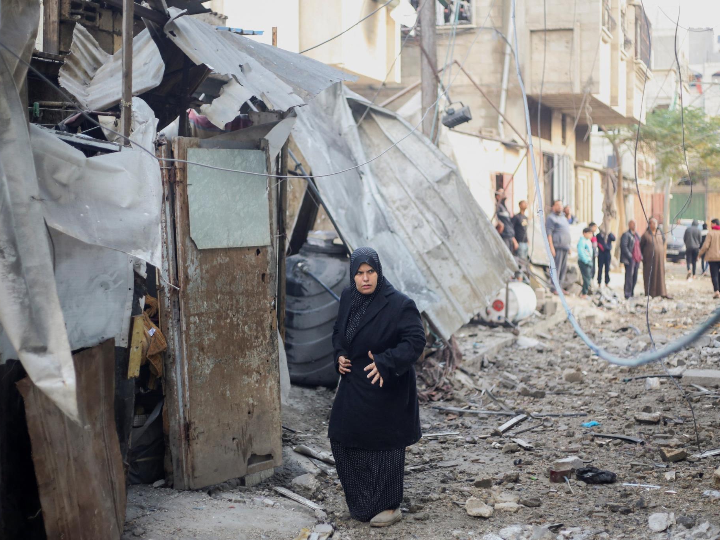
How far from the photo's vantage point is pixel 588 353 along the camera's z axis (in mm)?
9556

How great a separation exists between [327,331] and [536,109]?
14.2 m

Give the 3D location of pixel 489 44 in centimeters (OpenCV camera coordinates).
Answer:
(298, -520, 1727)

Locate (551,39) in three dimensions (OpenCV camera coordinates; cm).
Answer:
(463, -556, 1807)

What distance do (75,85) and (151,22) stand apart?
2.05 feet

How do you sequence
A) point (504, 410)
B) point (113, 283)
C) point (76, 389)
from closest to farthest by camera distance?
point (76, 389), point (113, 283), point (504, 410)

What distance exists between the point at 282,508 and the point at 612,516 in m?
1.84

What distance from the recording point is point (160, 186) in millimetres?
3538

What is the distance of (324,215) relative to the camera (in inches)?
354

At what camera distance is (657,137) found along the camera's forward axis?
25.7 meters

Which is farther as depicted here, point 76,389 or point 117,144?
point 117,144

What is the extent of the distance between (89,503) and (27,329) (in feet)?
3.62

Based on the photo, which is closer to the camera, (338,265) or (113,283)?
(113,283)

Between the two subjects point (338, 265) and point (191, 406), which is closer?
point (191, 406)

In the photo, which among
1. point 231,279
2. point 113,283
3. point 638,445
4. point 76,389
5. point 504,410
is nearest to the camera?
point 76,389

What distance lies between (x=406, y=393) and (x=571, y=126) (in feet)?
64.6

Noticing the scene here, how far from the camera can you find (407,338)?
413 centimetres

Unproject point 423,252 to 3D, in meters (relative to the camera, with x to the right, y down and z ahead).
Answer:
(0.59, -0.16, 6.93)

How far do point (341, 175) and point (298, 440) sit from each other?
2.30 meters

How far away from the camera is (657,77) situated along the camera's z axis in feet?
104

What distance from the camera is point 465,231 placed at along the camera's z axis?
24.0 feet

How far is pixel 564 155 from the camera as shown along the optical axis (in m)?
21.0

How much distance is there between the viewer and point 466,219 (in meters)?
7.35
